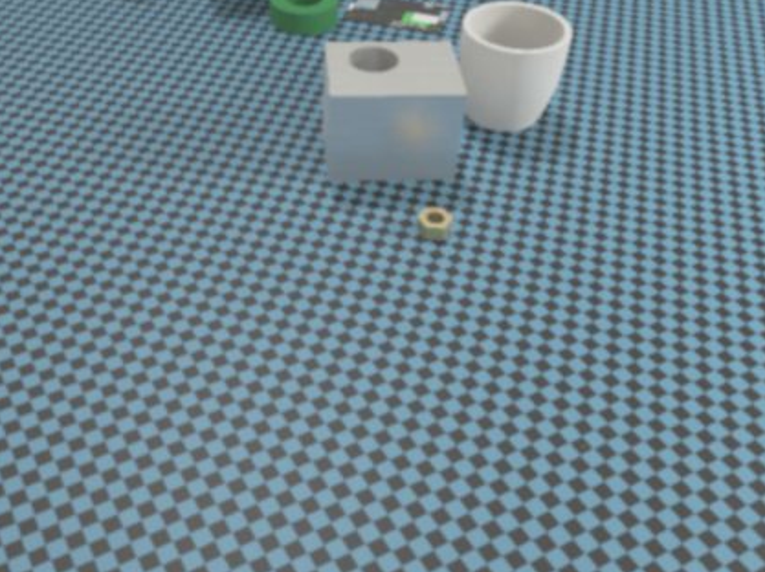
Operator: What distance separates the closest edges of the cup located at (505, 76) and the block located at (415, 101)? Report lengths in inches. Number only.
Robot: 0.6
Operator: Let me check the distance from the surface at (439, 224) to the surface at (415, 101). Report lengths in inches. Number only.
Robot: 3.1
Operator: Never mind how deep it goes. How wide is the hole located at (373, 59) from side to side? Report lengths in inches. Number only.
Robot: 1.3
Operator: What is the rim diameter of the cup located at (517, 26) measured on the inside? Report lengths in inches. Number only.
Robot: 2.6
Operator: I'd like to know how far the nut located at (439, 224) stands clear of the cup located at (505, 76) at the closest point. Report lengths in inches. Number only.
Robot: 4.3
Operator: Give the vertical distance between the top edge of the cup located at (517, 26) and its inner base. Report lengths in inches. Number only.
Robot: 2.5
